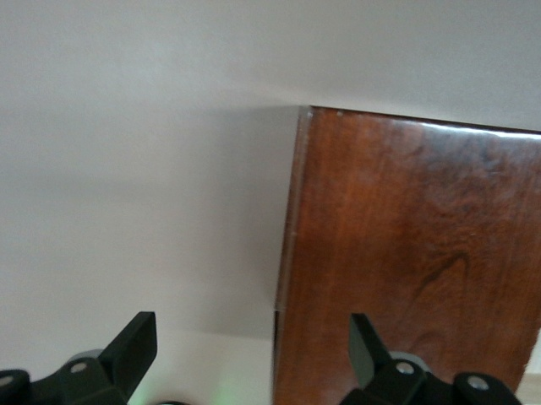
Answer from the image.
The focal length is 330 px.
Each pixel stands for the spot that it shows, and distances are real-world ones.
### how far is it the spot at pixel (216, 171) to the spot at pixel (144, 209)
Roughly is fine. Spell it out.
one hundred thirty-eight millimetres

### How far off is the spot at pixel (144, 209) from whoever took this picture? Roughly is fine. Spell it out.
five hundred thirty millimetres

### The spot at pixel (286, 292) is how far from the camera? Roughly is fine. Spell it out.
three hundred twenty-seven millimetres

